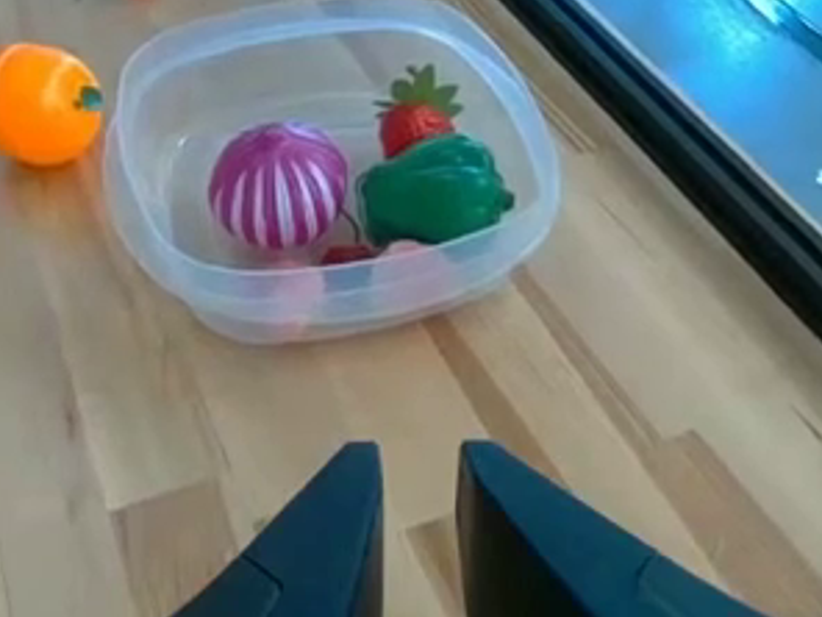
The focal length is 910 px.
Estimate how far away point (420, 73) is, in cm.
38.7
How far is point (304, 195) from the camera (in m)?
0.350
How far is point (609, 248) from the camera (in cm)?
38.2
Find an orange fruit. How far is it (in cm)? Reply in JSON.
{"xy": [40, 98], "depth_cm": 38.6}
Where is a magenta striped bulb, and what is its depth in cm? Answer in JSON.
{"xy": [281, 173], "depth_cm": 35.0}
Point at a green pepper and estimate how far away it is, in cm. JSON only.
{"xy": [434, 195], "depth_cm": 34.7}
